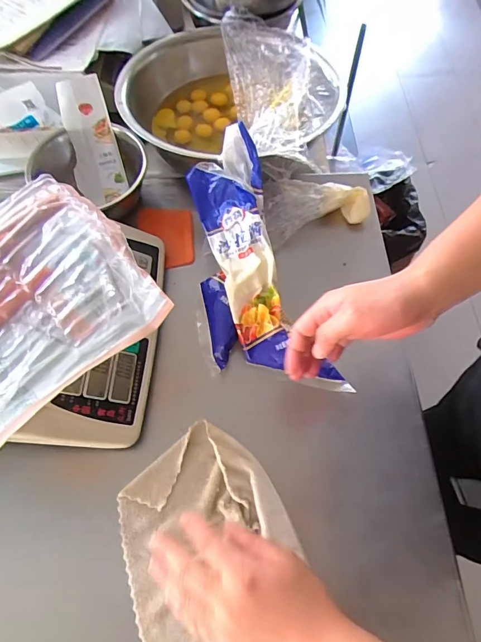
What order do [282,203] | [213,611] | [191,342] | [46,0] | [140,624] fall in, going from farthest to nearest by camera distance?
[46,0] → [282,203] → [191,342] → [140,624] → [213,611]

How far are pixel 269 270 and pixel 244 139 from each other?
19.1 centimetres

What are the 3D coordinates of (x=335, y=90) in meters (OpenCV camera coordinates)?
(0.166, -0.405, 0.723)

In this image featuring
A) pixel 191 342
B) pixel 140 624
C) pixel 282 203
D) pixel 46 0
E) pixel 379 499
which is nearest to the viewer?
pixel 140 624

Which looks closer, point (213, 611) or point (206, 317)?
point (213, 611)

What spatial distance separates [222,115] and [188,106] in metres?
0.073

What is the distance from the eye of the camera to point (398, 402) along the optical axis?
0.583 metres

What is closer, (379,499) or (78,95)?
(379,499)

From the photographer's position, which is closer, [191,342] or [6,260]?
[6,260]

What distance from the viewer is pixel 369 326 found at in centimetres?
38.4

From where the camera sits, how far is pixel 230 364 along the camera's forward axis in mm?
605

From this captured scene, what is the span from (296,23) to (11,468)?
1.165 metres

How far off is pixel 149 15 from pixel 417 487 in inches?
39.03

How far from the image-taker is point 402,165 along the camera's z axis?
1.378 metres

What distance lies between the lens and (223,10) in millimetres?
827

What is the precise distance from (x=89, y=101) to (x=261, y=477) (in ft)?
2.131

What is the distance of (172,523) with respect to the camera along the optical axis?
503 mm

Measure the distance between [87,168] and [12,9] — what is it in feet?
1.257

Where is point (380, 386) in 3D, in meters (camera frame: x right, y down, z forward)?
(0.199, 0.093, 0.585)

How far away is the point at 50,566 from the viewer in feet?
1.882

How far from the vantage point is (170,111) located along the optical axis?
819 mm

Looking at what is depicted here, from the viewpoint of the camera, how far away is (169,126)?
0.806 metres

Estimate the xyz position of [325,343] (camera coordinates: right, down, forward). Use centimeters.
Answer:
(8.5, 2.2, 40.9)
